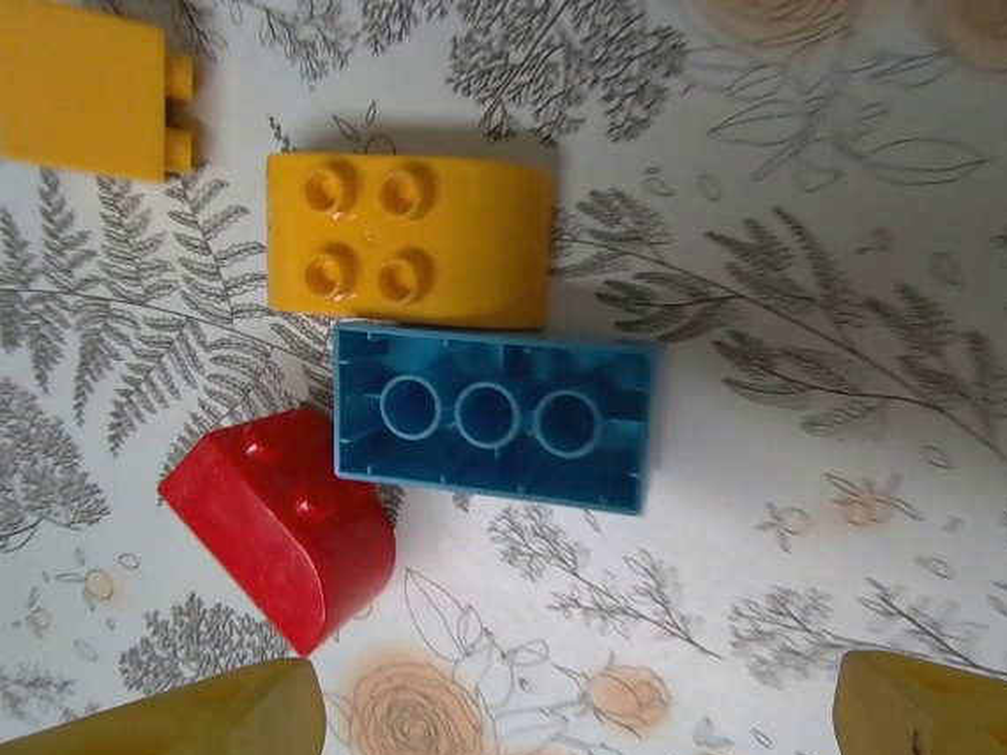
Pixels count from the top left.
Query: Scanning this photo from bottom to top, which do you reach first, the blue brick located at (492, 414) or the studded orange-yellow brick located at (414, 239)?
Result: The blue brick
Query: Would pulling the studded yellow brick located at (89, 78) to the left bring it closer to the centre of the photo?
Result: No
Query: If fog creeps into the image from the top edge, which of the studded orange-yellow brick located at (414, 239) or the blue brick located at (492, 414) is swallowed first?
Result: The studded orange-yellow brick
Query: With x set to the blue brick located at (492, 414)'s center column, would img[:, x:] contain the studded yellow brick located at (89, 78)'s center?
Result: No
